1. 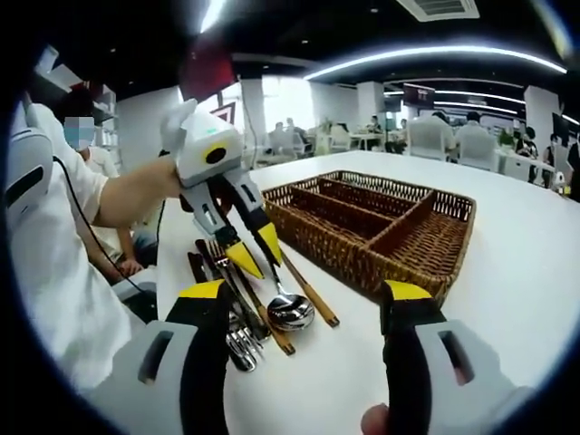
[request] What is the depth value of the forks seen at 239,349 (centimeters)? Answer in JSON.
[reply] {"value_cm": 12.6}
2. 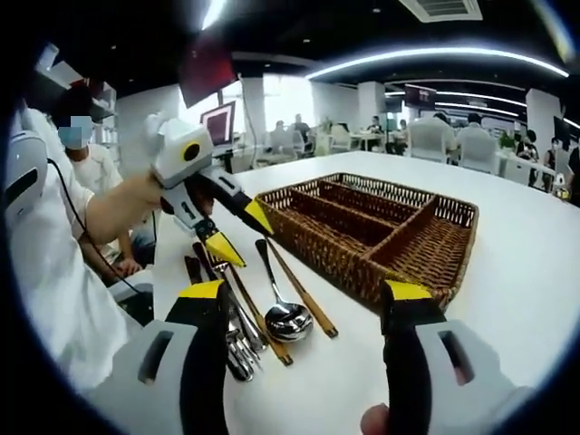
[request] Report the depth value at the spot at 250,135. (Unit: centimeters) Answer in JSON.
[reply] {"value_cm": 381.3}
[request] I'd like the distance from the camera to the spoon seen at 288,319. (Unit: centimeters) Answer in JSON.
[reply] {"value_cm": 14.0}
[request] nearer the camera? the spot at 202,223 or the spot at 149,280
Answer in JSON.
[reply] {"value": "spot at 202,223"}
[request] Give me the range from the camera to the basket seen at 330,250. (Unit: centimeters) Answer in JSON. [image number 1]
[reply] {"value_cm": 21.6}
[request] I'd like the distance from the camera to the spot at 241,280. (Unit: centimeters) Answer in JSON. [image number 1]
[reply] {"value_cm": 21.6}
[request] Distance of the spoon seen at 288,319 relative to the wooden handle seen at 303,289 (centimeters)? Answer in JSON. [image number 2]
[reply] {"value_cm": 6.4}
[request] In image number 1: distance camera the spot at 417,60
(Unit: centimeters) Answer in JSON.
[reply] {"value_cm": 280.8}
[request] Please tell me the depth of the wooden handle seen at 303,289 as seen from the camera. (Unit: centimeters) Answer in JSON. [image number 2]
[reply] {"value_cm": 20.2}
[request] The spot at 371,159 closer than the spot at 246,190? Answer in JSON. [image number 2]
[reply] {"value": false}
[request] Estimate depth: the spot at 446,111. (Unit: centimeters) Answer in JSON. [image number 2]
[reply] {"value_cm": 331.9}
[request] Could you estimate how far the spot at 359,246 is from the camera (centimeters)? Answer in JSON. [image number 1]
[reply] {"value_cm": 18.1}
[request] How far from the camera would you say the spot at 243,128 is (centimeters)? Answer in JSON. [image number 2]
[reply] {"value_cm": 374.4}
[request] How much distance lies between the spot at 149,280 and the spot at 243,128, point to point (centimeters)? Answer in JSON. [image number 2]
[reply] {"value_cm": 394.8}
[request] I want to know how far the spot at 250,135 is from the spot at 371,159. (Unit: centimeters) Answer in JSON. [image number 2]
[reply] {"value_cm": 342.8}
